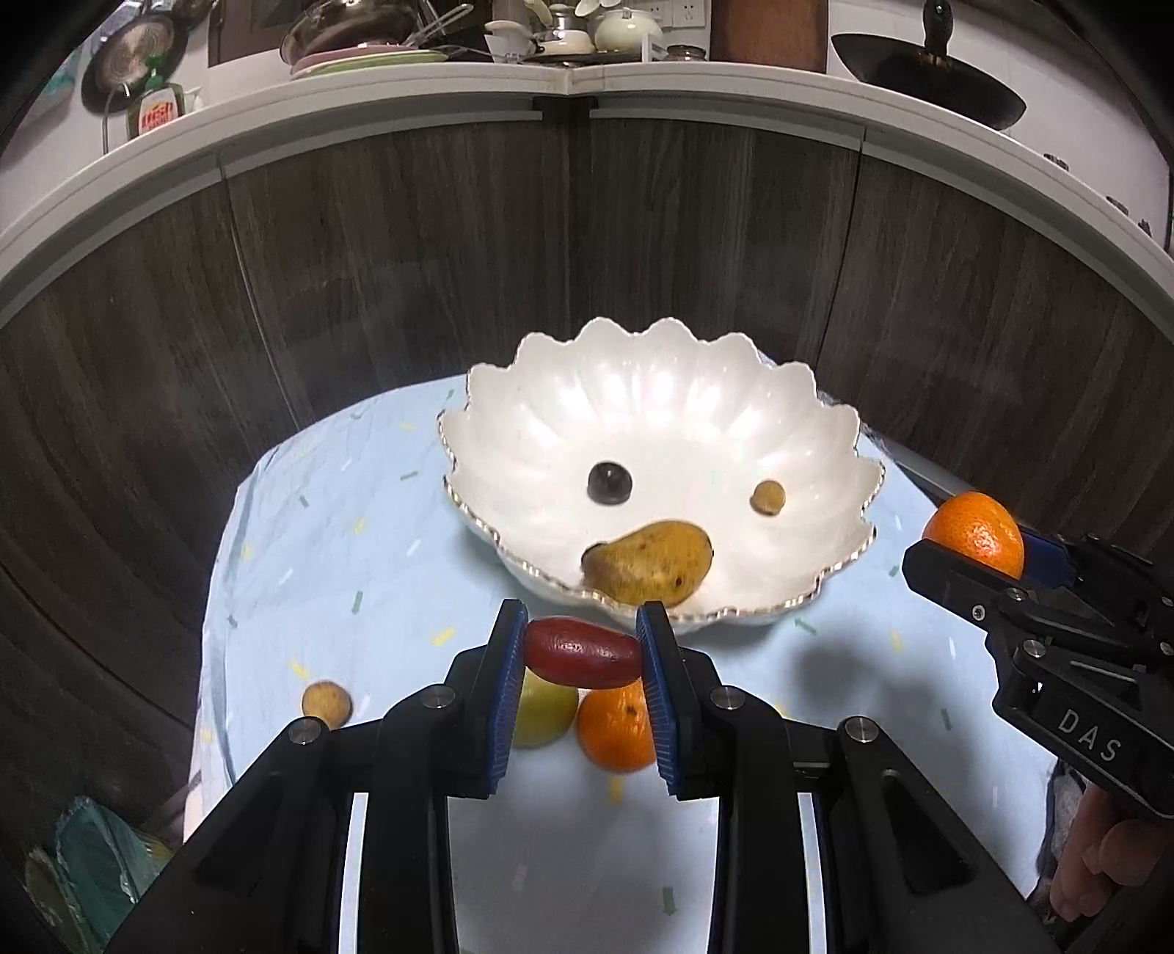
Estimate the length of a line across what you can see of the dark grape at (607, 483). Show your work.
True size ≈ 3.0 cm
Endpoints: (587, 481), (632, 486)
Apparent size = √((632 − 587)² + (486 − 481)²) = 45 px
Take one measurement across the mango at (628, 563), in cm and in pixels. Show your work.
True size ≈ 6.9 cm
Endpoints: (582, 563), (711, 563)
Apparent size = 711 − 582 = 129 px
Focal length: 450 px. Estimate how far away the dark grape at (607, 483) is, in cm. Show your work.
Distance = focal length × true size ÷ apparent size = 450 × 3.0 ÷ 45 = 30.0 cm
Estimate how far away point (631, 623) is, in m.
0.188
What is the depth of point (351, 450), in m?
0.348
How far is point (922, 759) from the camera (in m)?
0.166
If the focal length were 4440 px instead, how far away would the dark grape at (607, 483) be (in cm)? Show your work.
Distance = focal length × true size ÷ apparent size = 4440 × 3.0 ÷ 45 = 296.0 cm
